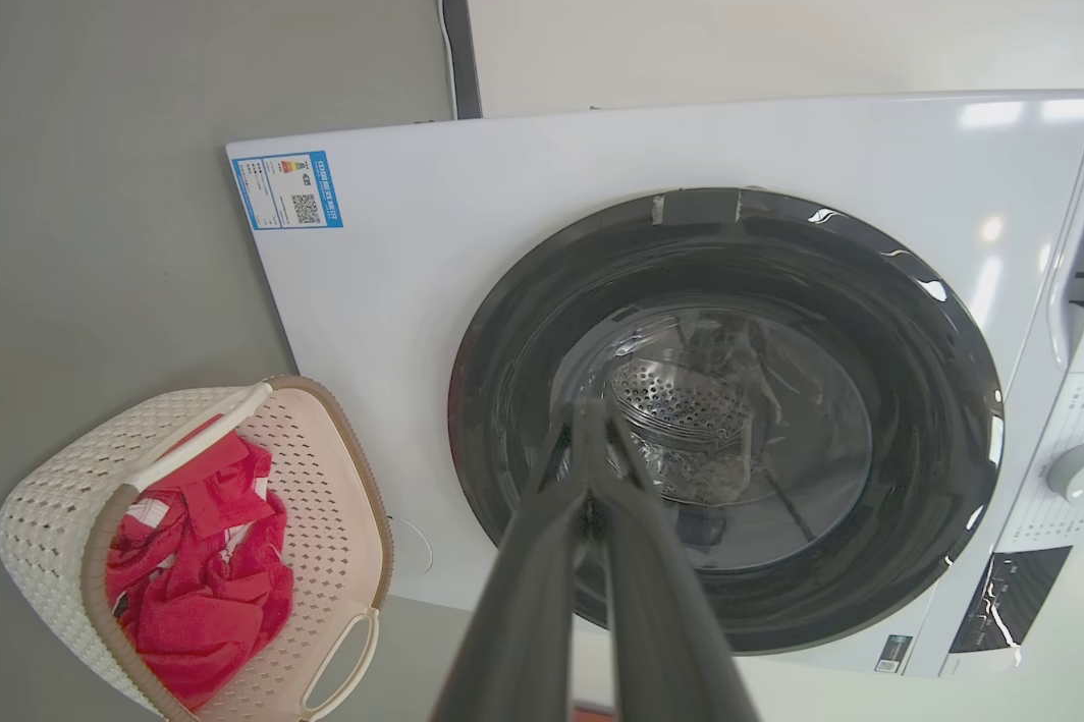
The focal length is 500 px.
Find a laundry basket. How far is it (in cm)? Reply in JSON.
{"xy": [63, 509], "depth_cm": 30.9}
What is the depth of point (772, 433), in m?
0.521
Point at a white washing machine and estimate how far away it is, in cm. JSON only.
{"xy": [865, 287], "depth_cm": 40.0}
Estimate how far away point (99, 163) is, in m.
0.406
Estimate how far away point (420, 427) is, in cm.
61.4
